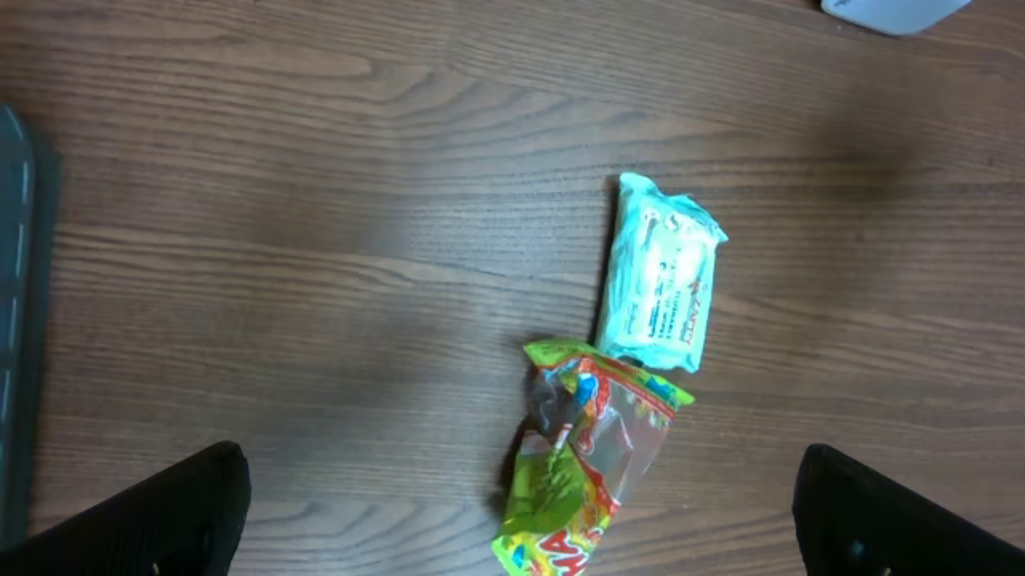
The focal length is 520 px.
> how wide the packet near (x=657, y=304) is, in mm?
~69 mm
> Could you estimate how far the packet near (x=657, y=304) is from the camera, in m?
~0.339 m
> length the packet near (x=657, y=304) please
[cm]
~11.3 cm
